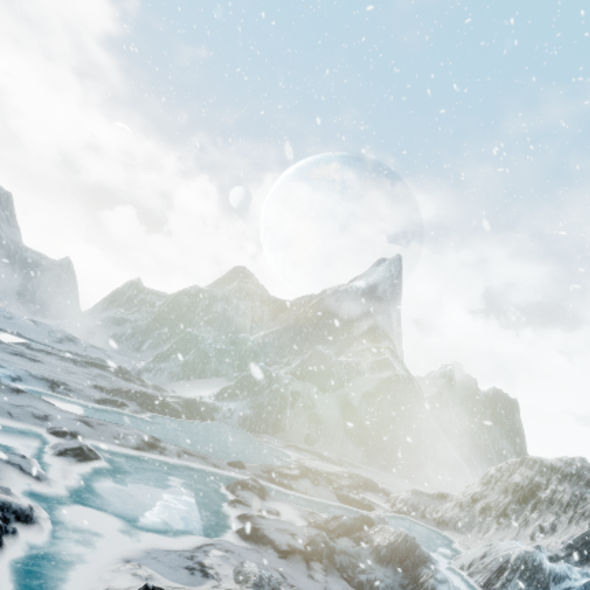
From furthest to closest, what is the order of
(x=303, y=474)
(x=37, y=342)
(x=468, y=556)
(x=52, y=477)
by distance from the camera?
(x=37, y=342)
(x=303, y=474)
(x=468, y=556)
(x=52, y=477)

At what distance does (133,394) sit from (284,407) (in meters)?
17.0

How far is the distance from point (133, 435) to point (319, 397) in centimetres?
3157

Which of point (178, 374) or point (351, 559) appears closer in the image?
point (351, 559)

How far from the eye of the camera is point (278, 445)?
31.1 meters

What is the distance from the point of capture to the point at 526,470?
67.0ft

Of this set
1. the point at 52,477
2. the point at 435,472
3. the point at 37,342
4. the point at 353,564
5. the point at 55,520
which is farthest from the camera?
the point at 37,342

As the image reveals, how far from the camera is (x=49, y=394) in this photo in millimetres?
18804

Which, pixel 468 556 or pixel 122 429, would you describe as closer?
pixel 468 556

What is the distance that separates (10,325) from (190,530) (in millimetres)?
63119

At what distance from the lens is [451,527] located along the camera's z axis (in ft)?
60.9

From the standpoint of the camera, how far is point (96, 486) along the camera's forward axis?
955 cm

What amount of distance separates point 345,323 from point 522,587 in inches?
2165

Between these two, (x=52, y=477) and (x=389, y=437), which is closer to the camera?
(x=52, y=477)

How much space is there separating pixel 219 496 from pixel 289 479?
4858 mm

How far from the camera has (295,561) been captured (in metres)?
7.78

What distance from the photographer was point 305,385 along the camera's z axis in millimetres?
45357

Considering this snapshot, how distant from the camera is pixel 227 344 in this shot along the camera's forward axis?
58.6 meters

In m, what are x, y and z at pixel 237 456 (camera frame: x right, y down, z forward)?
(-2.85, 8.31, 21.56)

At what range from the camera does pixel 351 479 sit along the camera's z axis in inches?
901

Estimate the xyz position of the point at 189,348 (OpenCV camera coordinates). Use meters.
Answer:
(-12.28, 6.75, 51.77)

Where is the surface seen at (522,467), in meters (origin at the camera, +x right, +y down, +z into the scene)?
(11.38, 8.76, 20.71)

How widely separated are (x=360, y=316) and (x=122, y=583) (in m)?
62.0
